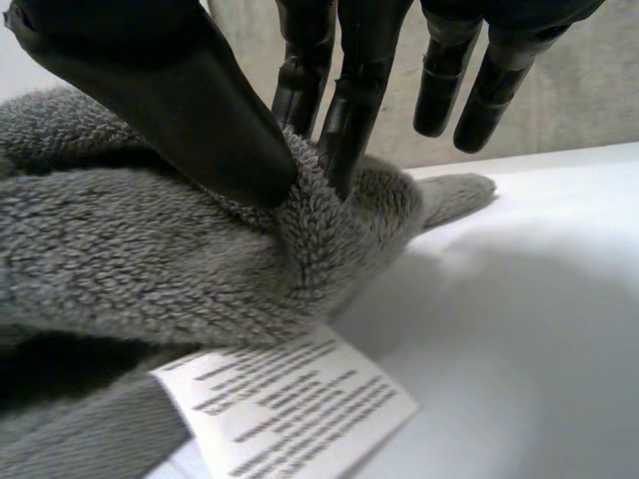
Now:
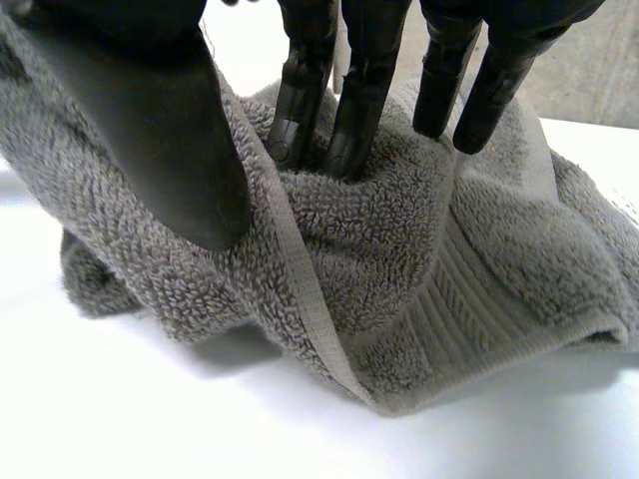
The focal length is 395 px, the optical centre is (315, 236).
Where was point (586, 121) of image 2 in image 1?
[523, 153]
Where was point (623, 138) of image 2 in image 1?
[572, 159]
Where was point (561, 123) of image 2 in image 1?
[498, 161]
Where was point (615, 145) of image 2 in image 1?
[569, 167]
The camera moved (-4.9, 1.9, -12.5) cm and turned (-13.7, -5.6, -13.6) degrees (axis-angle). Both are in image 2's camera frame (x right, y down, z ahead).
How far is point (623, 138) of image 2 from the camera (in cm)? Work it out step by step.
Match in image 1: (572, 159)
Lens distortion: small
Corrected for the turn = (572, 159) rotated by (13.7, 5.6, 13.6) degrees = (674, 124)
Parallax in x = 674 - 623 = 51 px
Pixels from centre = 674 - 315 = 359 px
Depth = (focal length * move right - pixels from centre * move ahead) / parallax = (395 * (-4.9) - 359 * (-12.5)) / 51 = (-1935.5 - (-4487.5)) / 51 = 2552 / 51 = 50.0 cm
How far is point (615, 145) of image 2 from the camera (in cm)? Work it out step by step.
Match in image 1: (569, 167)
Lens distortion: small
Corrected for the turn = (569, 167) rotated by (13.7, 5.6, 13.6) degrees = (667, 133)
Parallax in x = 667 - 615 = 52 px
Pixels from centre = 667 - 315 = 352 px
Depth = (focal length * move right - pixels from centre * move ahead) / parallax = (395 * (-4.9) - 352 * (-12.5)) / 52 = (-1935.5 - (-4400)) / 52 = 2464.5 / 52 = 47.4 cm
